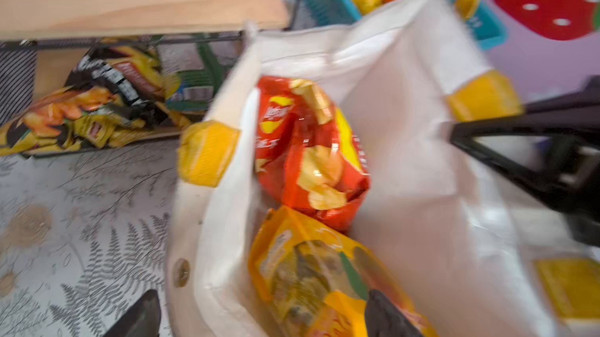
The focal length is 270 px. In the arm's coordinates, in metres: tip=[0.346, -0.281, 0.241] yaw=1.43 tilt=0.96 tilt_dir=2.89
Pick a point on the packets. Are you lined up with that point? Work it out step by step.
Packets: at (306, 157)
Where the gripper would land if lowered straight down: (228, 303)
Gap right in the image: about 0.055 m
Gap up in the image: about 0.105 m
Image right, in the arm's axes = (cos(yaw), sin(yaw)) = (cos(1.43), sin(1.43)) = (0.140, 0.990)
Image up, in the arm's axes = (-sin(yaw), cos(yaw)) = (-0.990, 0.140)
Move = gap right * image right + gap up * image up = 0.055 * (0.140, 0.990) + 0.105 * (-0.990, 0.140) = (-0.096, 0.069) m
Goal = tip + move = (0.346, -0.281) + (-0.096, 0.069) = (0.250, -0.212) m
Length of the move = sqrt((-0.096)^2 + 0.069^2) = 0.118 m
Lined up (within 0.02 m)? 0.118 >= 0.02, so no
